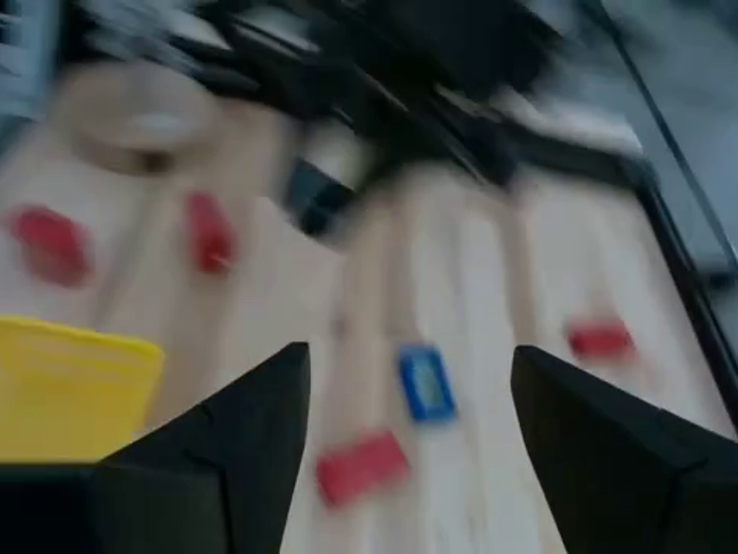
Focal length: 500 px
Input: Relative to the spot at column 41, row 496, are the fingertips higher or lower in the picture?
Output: higher
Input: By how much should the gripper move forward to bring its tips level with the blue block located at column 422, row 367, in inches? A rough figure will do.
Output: 11 inches
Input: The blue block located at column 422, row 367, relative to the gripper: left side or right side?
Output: right
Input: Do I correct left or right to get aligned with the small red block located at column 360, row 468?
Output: left
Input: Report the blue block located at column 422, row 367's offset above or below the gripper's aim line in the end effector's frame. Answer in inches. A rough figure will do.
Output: 6 inches down
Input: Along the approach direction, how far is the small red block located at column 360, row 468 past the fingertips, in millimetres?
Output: 192 millimetres
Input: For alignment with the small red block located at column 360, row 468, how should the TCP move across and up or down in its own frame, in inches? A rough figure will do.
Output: 1 inch to the left, 8 inches down
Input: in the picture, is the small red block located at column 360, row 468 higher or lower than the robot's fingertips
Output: lower
